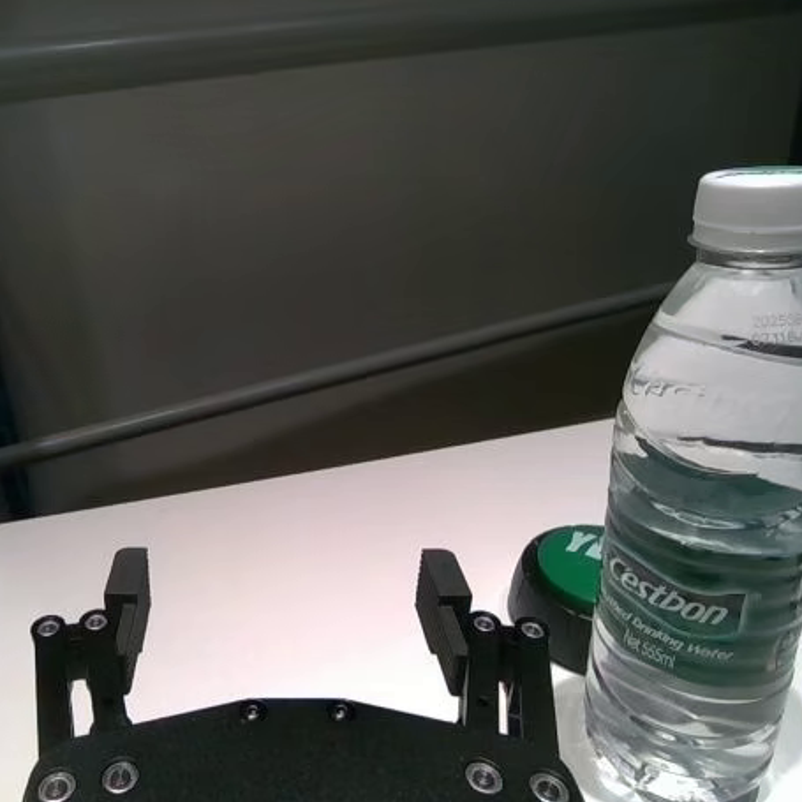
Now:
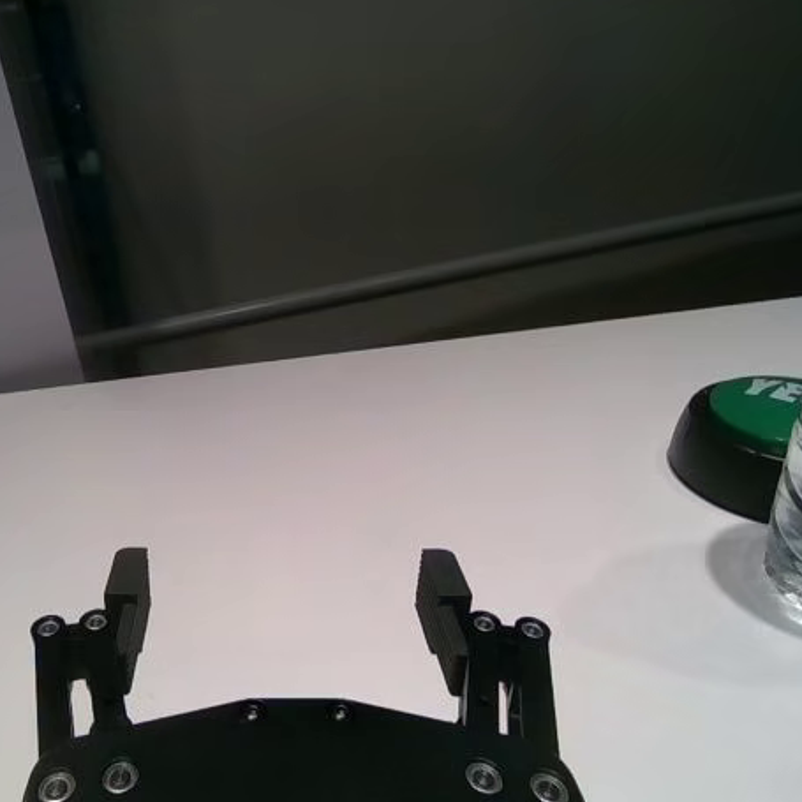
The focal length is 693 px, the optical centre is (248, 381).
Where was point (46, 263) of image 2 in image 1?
out of view
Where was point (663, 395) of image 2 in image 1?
[508, 531]
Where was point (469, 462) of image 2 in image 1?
[334, 615]
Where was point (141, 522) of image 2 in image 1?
[12, 700]
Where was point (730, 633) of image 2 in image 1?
out of view
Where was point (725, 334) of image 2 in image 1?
[562, 460]
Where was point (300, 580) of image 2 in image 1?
hidden
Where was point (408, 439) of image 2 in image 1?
[278, 589]
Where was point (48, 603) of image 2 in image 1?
out of view
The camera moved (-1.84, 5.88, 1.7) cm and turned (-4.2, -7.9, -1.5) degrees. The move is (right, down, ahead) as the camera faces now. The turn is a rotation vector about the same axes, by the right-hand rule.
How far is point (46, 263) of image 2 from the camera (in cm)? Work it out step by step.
Same point in image 1: out of view, so can't triangulate
Depth by eye ≈ 49.1 cm
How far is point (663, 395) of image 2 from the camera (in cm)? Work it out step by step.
Same point in image 1: (508, 531)
Lens distortion: small
Corrected for the turn = (508, 531) rotated by (4.2, 7.9, 1.5) degrees = (615, 495)
Disparity in y = 495 - 395 = 100 px
Pixels from centre = 495 - 381 = 114 px
Depth = (focal length × move down - pixels from centre × move ahead) / disparity = (693 × 5.88 - 114 × 1.7) / 100 = (4074.84 - 193.8) / 100 = 3881.04 / 100 = 38.8 cm
